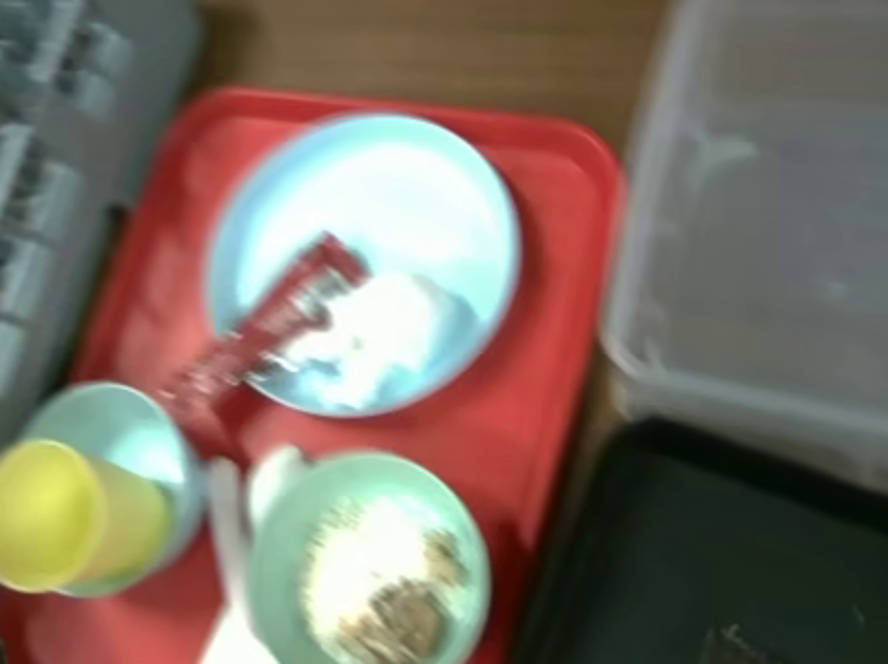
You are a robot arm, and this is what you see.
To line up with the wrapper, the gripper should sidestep left.
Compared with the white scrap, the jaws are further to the left in the image.
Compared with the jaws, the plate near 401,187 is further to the right in the image.
